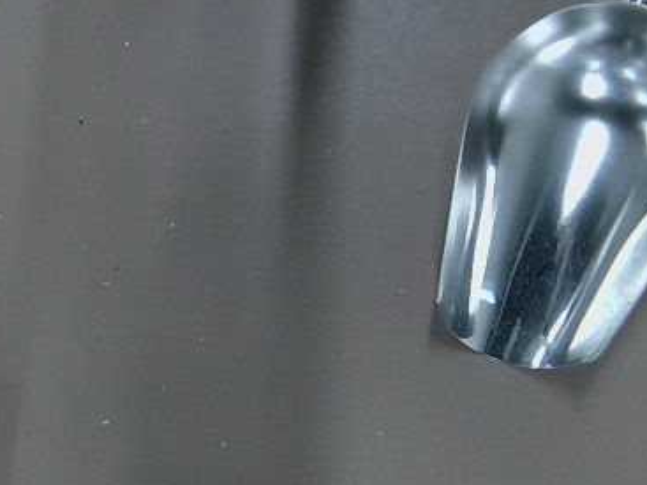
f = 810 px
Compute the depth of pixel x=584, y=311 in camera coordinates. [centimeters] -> Looks like 33.4 centimeters.
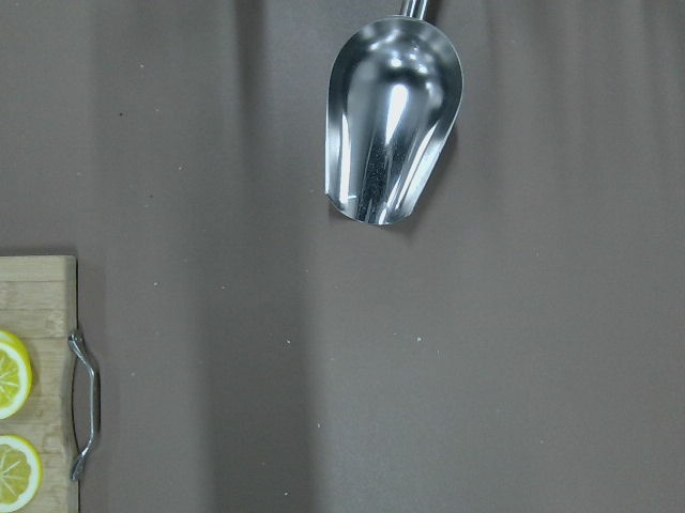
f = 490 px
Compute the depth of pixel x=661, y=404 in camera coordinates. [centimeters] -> Looks like 36.6 centimeters.
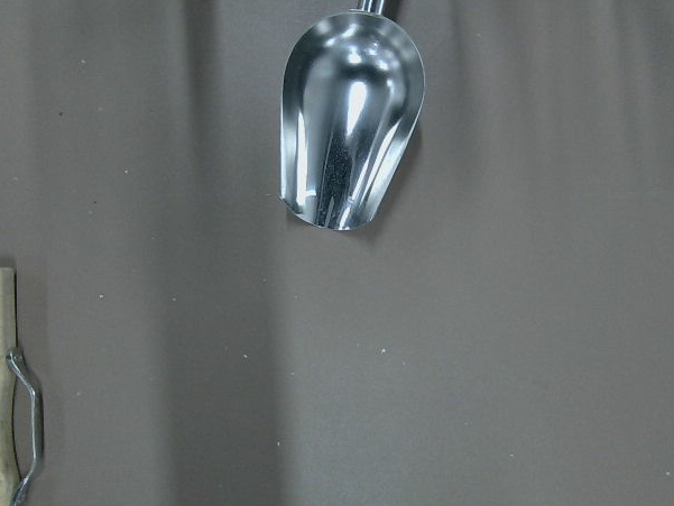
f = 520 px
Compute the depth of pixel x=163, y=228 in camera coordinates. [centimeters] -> Looks like 38.2 centimeters.
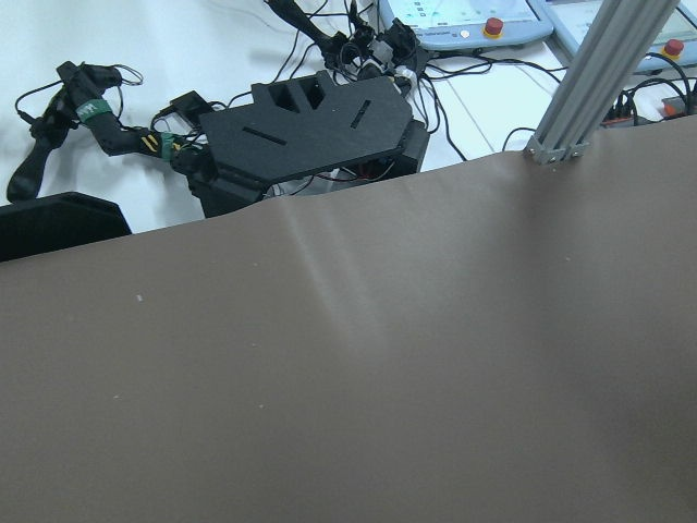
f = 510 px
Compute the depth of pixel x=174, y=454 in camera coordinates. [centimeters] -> Looks like 41.5 centimeters.
